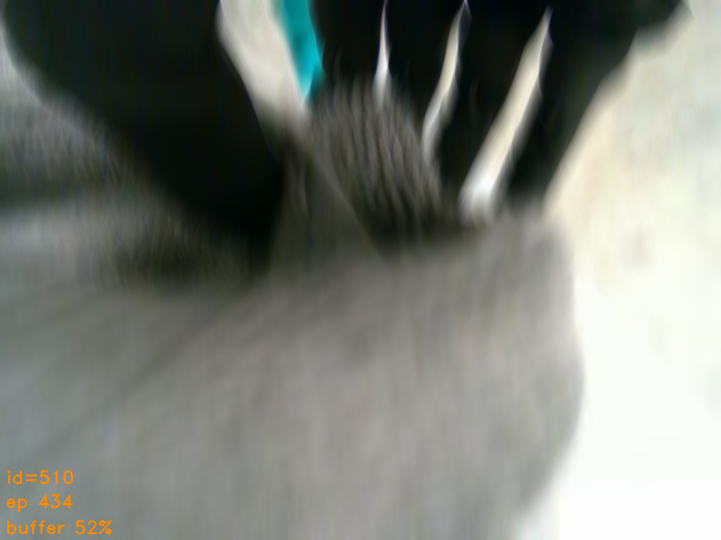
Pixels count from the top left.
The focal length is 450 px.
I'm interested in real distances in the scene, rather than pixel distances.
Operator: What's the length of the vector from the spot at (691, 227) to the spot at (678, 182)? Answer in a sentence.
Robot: The direct distance between the spot at (691, 227) and the spot at (678, 182) works out to 60 mm.
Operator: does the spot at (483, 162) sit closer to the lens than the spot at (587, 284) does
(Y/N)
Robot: N
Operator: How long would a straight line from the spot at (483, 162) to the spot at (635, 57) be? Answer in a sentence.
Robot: Between the spot at (483, 162) and the spot at (635, 57), the distance is 233 mm.
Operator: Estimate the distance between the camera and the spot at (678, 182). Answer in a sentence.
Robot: From the viewpoint of this photo, the spot at (678, 182) is 561 mm away.
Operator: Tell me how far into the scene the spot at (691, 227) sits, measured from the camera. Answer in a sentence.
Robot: The spot at (691, 227) has a depth from the camera of 560 mm.
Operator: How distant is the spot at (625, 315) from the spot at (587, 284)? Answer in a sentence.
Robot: The distance of the spot at (587, 284) from the spot at (625, 315) is about 76 mm.
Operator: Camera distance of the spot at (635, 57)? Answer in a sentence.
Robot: In camera coordinates, the spot at (635, 57) has a depth of 567 mm.
